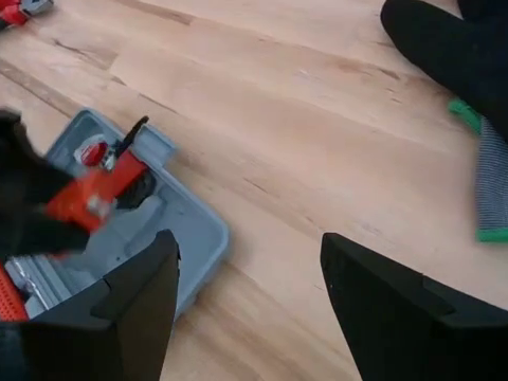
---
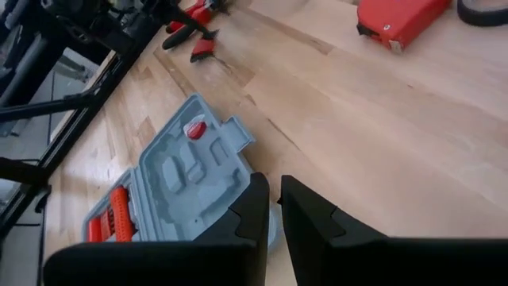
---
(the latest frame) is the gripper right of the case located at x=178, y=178 Yes.
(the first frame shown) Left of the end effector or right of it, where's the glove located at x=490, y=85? That's right.
